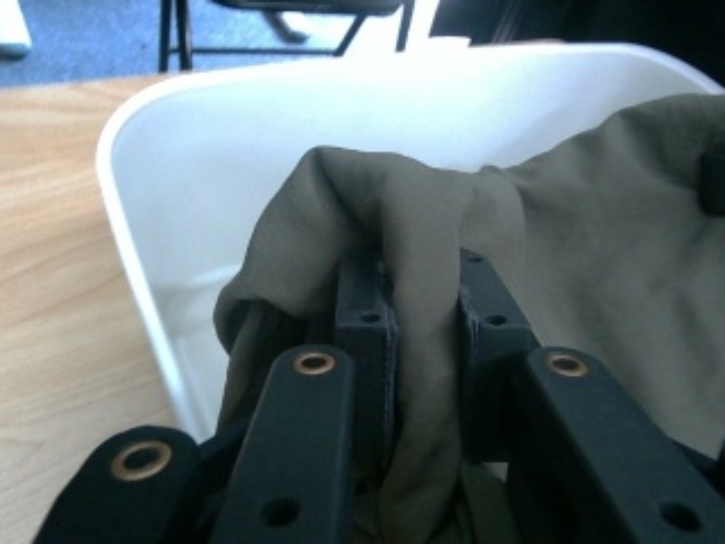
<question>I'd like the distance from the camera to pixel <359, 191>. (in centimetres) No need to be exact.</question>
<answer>Maybe 10 centimetres.</answer>
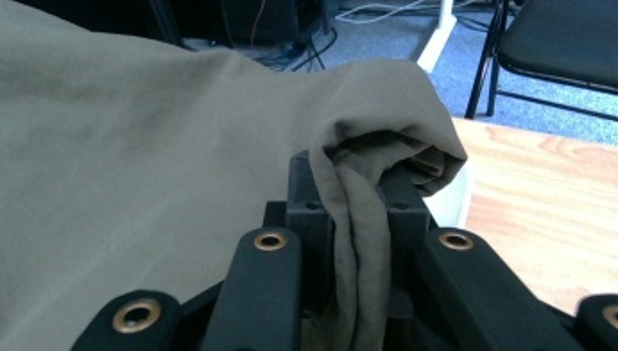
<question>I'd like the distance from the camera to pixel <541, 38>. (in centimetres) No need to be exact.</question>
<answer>Maybe 83 centimetres.</answer>
